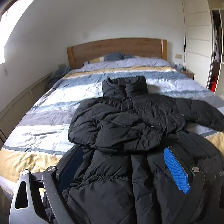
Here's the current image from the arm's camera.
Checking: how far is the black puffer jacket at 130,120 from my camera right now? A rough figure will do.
roughly 0.3 m
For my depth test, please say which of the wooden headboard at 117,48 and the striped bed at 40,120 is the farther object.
the wooden headboard
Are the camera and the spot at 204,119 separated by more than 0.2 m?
yes
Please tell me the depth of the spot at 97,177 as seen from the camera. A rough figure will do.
roughly 0.2 m
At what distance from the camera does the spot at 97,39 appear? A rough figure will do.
roughly 1.6 m
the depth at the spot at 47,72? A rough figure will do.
roughly 1.7 m
